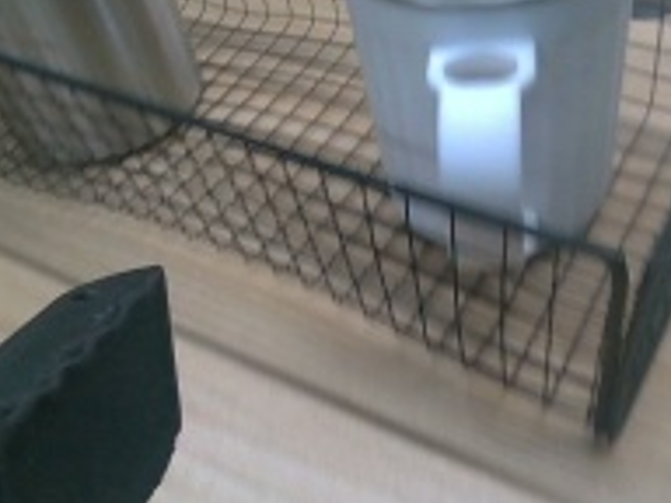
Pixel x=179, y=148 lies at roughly 0.34 m from the camera.
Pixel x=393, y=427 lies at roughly 0.23 m from the camera.
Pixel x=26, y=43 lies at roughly 0.30 m from the camera.
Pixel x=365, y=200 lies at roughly 0.29 m from the camera.
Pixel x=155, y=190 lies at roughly 0.32 m from the camera.
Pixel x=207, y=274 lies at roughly 0.28 m from the camera.
